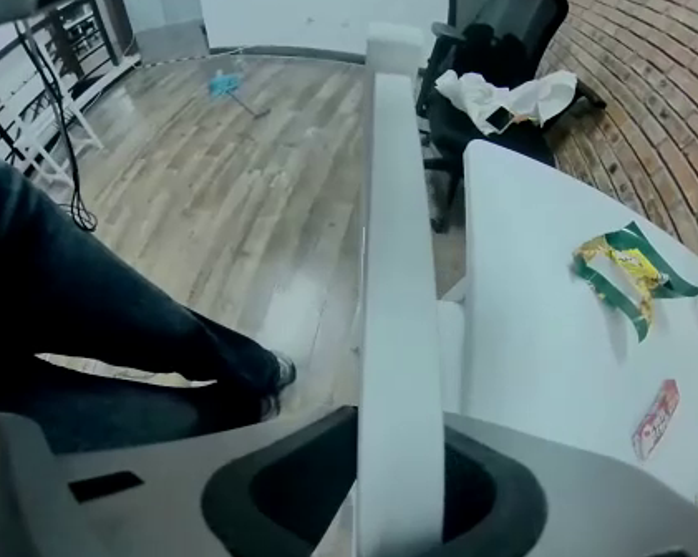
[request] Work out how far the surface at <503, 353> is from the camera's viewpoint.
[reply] Roughly 135 millimetres
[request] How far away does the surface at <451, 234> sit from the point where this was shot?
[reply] Roughly 1060 millimetres
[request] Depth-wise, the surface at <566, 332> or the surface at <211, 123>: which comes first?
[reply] The surface at <566, 332>
